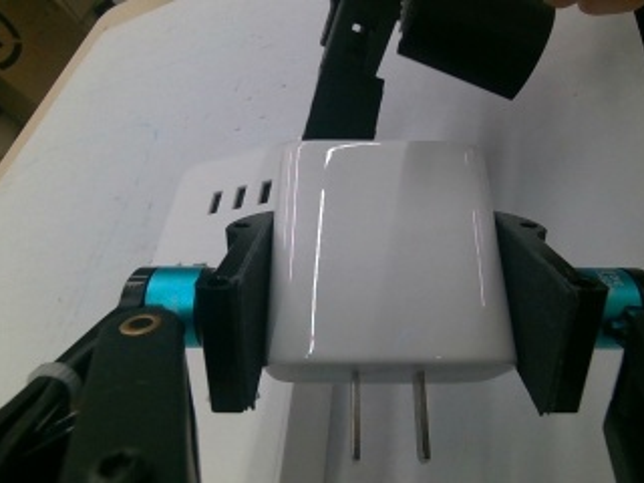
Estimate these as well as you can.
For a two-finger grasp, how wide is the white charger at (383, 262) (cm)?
4.2 centimeters

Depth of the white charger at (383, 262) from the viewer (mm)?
78 millimeters

